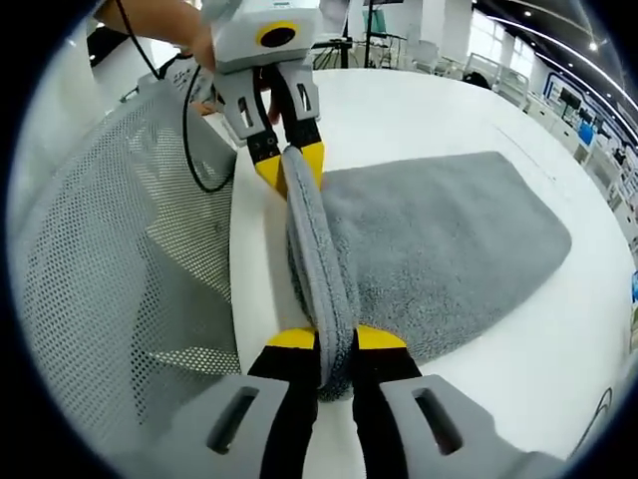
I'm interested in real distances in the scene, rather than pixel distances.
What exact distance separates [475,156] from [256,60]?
30.2 centimetres

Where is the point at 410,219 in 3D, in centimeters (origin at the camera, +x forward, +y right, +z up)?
(18.1, 7.4, 1.4)

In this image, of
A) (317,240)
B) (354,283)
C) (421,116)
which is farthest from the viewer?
(421,116)

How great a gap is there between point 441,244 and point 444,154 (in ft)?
0.540

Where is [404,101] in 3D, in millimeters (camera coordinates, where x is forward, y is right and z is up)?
(377, 167, 295)

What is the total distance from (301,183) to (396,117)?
0.288 meters

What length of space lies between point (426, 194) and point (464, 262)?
0.271 feet

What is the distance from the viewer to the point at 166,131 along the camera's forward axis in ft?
0.518

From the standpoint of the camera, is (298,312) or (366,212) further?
(366,212)

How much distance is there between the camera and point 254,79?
0.409 ft

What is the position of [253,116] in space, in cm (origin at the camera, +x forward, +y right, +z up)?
(13.5, -5.7, 9.0)

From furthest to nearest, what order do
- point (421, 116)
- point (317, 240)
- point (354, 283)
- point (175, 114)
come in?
point (421, 116), point (175, 114), point (354, 283), point (317, 240)

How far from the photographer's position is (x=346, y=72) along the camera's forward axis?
545 mm

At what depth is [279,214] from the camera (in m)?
0.198

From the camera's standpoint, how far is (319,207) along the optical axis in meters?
0.132

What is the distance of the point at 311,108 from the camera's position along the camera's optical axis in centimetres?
15.0

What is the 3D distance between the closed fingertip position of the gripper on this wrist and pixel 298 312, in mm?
39

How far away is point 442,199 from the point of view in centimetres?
19.3

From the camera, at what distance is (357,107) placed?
13.66 inches

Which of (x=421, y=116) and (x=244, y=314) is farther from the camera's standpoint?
(x=421, y=116)

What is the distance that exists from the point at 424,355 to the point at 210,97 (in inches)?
49.21

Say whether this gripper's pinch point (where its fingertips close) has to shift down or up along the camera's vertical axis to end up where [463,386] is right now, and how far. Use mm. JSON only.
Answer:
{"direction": "down", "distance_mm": 58}

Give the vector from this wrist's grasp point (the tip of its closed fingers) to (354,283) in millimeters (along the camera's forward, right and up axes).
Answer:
(16, 7, 21)

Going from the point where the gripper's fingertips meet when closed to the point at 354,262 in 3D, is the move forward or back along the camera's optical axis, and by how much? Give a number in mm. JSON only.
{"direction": "forward", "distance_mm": 26}

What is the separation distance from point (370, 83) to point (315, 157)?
18.69 inches

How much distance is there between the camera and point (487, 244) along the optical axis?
157 mm

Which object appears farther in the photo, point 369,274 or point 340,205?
point 340,205
